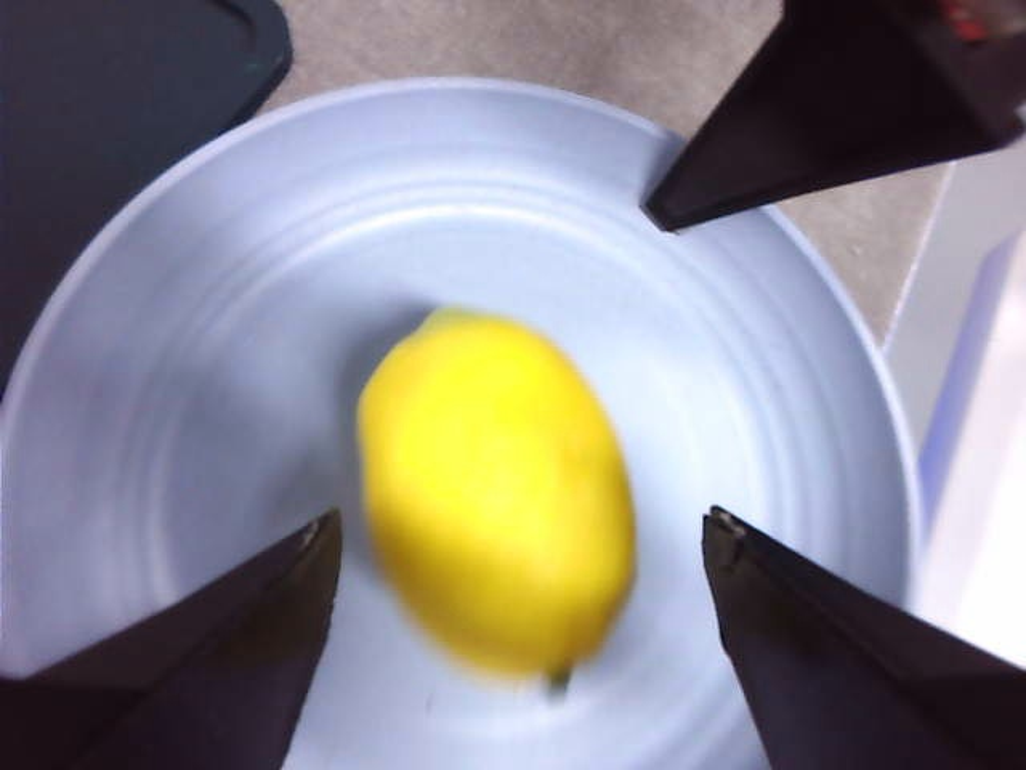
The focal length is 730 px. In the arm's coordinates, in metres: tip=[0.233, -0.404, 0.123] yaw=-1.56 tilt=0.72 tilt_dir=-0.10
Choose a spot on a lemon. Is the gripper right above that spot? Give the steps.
Lemon: at (494, 490)
Where the gripper would land: (513, 551)
Error right in the image: about -0.005 m
Error up in the image: about 0.013 m
Image right, in the arm's axes = (cos(yaw), sin(yaw)) = (cos(-1.56), sin(-1.56)) = (0.011, -1.000)
Image up, in the arm's axes = (-sin(yaw), cos(yaw)) = (1.000, 0.011)
Move = error right * image right + error up * image up = -0.005 * (0.011, -1.000) + 0.013 * (1.000, 0.011) = (0.013, 0.005) m
New position = tip + move = (0.233, -0.404) + (0.013, 0.005) = (0.246, -0.399) m
Length of the move = sqrt(0.013^2 + 0.005^2) = 0.014 m
Lined up (within 0.02 m)? 0.014 < 0.02, so yes
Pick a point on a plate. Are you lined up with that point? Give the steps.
Plate: at (194, 355)
Where the gripper would land: (513, 551)
Error right in the image: about -0.086 m
Error up in the image: about 0.058 m
Image right, in the arm's axes = (cos(yaw), sin(yaw)) = (cos(-1.56), sin(-1.56)) = (0.011, -1.000)
Image up, in the arm's axes = (-sin(yaw), cos(yaw)) = (1.000, 0.011)
Move = error right * image right + error up * image up = -0.086 * (0.011, -1.000) + 0.058 * (1.000, 0.011) = (0.057, 0.087) m
New position = tip + move = (0.233, -0.404) + (0.057, 0.087) = (0.290, -0.317) m
Length of the move = sqrt(0.057^2 + 0.087^2) = 0.104 m
Lined up (within 0.02 m)? 0.104 >= 0.02, so no
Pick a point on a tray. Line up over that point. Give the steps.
Tray: at (113, 113)
Where the gripper would land: (513, 551)
Error right in the image: about -0.135 m
Error up in the image: about 0.156 m
Image right, in the arm's axes = (cos(yaw), sin(yaw)) = (cos(-1.56), sin(-1.56)) = (0.011, -1.000)
Image up, in the arm's axes = (-sin(yaw), cos(yaw)) = (1.000, 0.011)
Move = error right * image right + error up * image up = -0.135 * (0.011, -1.000) + 0.156 * (1.000, 0.011) = (0.155, 0.137) m
New position = tip + move = (0.233, -0.404) + (0.155, 0.137) = (0.388, -0.267) m
Length of the move = sqrt(0.155^2 + 0.137^2) = 0.207 m
Lined up before the move (within 0.02 m)? 0.207 >= 0.02, so no
